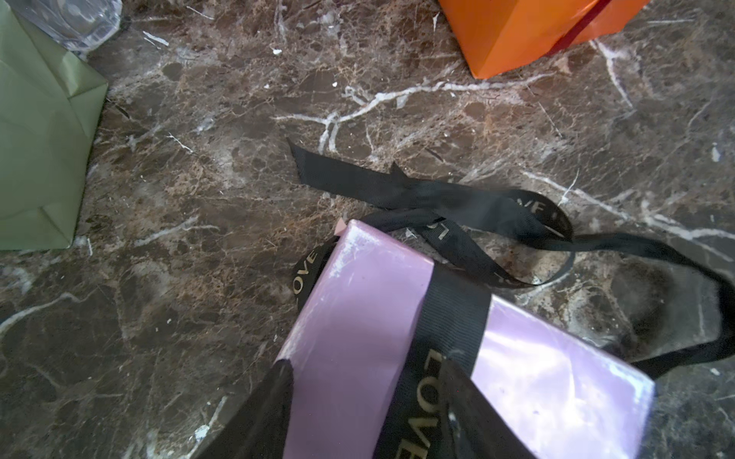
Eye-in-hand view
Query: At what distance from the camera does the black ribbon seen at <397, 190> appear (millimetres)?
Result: 191 mm
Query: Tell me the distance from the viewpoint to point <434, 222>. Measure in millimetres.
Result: 183 mm
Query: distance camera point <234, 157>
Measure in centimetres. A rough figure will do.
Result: 20 cm
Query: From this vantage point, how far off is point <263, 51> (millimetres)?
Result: 214 mm
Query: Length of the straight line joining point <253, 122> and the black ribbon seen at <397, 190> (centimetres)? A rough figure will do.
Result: 12 cm
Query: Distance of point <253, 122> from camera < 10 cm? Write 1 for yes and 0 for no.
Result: 0
